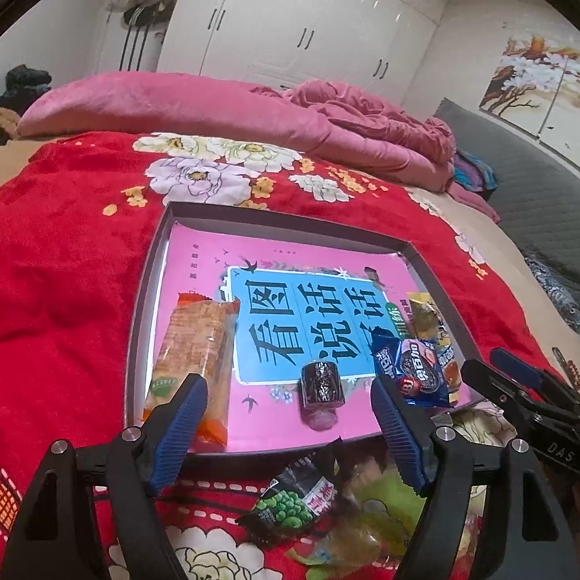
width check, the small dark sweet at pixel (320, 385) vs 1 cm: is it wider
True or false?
True
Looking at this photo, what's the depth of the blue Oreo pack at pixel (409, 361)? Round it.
20 cm
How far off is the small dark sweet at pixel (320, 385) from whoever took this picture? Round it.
17 cm
